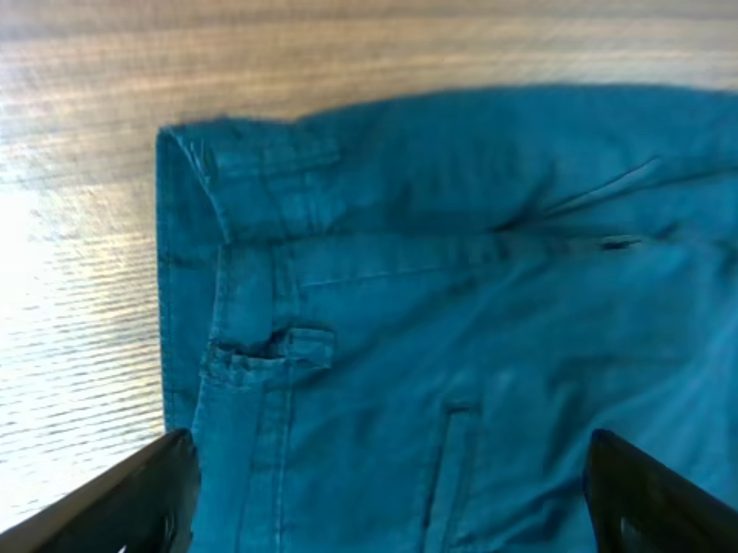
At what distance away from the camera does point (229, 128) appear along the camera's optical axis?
6.02 inches

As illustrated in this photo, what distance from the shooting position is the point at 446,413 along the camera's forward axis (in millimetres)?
180

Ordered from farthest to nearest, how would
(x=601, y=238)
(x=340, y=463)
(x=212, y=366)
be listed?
1. (x=601, y=238)
2. (x=340, y=463)
3. (x=212, y=366)

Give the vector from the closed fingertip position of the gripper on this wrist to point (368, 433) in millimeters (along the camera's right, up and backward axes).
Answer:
(-4, -20, -77)

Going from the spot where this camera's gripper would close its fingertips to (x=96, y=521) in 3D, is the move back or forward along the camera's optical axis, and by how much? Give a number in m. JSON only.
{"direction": "back", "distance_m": 0.028}

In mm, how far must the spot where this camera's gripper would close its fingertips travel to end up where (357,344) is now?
73

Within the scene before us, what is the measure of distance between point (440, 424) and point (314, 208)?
89 mm

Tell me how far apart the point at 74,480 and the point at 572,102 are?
22.7cm

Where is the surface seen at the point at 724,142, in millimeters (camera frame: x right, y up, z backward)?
(165, 62, -220)

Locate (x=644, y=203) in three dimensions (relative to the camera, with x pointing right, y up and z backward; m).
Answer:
(0.116, 0.031, -0.203)

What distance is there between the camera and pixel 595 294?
195 mm

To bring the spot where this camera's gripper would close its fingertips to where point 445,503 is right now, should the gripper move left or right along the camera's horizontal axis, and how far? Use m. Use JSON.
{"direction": "right", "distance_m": 0.024}

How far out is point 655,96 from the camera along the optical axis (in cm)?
21.1

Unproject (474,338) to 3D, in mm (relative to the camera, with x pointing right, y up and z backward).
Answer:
(39, -23, -180)

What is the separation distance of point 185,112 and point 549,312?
0.147 metres

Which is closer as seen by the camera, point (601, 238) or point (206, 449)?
point (206, 449)

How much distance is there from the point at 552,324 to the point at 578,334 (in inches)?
0.53

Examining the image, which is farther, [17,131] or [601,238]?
[601,238]

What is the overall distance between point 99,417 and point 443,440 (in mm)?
117

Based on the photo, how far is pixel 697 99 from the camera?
8.62 inches

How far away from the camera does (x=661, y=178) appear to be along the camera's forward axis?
208 mm

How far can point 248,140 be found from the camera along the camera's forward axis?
152 mm

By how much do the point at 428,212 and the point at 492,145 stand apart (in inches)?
1.43

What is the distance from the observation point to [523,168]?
0.187m

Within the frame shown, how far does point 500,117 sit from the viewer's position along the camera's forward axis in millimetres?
183

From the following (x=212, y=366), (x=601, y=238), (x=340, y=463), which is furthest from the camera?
(x=601, y=238)

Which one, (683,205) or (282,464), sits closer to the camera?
(282,464)
